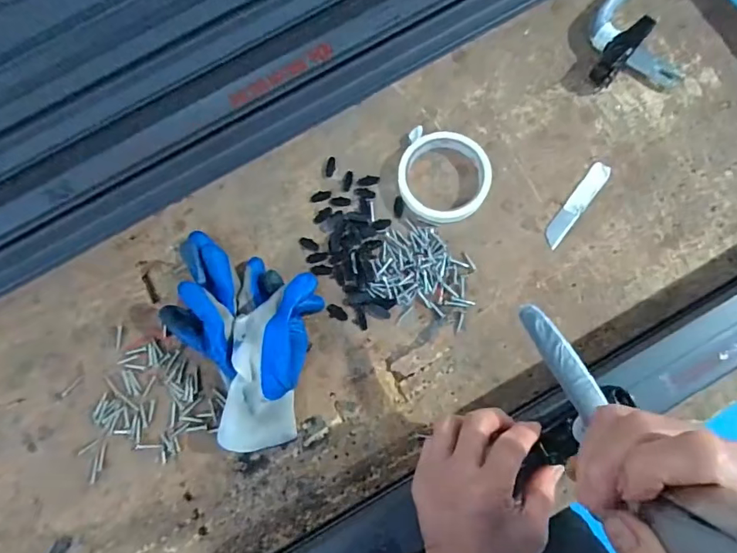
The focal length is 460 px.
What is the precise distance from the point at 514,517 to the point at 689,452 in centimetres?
15.6

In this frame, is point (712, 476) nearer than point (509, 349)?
Yes

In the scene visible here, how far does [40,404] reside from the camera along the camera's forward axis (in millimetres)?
461

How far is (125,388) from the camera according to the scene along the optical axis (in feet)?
1.521

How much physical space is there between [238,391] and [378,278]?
0.173m

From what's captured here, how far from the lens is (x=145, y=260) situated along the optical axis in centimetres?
49.1

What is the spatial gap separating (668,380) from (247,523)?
0.399m

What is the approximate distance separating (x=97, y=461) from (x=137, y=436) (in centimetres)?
4.5

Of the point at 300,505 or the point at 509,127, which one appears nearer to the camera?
the point at 300,505

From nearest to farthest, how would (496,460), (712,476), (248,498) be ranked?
(712,476) → (496,460) → (248,498)

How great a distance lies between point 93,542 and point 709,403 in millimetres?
606

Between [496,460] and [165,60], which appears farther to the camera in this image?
[165,60]

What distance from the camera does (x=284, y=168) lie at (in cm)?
49.8

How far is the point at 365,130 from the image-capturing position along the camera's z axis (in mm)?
511

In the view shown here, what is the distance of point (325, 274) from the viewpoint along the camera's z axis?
48.3 centimetres

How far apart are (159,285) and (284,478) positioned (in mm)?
235

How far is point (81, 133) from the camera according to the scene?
51.4 cm

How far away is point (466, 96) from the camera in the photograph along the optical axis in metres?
0.511

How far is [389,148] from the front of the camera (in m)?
0.506

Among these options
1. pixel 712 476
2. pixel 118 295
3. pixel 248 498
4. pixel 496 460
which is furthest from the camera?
pixel 118 295

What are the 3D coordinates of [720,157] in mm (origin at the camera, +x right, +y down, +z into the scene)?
(371, -125, 487)

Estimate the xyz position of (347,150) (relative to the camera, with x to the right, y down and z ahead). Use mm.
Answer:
(-23, -137, 505)

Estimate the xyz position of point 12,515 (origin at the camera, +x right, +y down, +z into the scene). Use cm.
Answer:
(-35.2, 23.6, 45.8)
